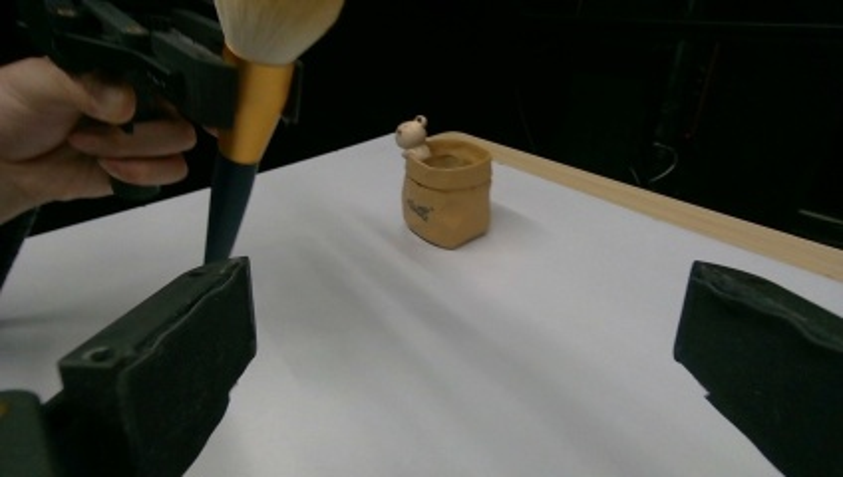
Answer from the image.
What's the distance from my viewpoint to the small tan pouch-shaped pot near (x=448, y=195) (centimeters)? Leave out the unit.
36
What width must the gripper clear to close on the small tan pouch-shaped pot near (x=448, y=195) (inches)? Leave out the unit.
3
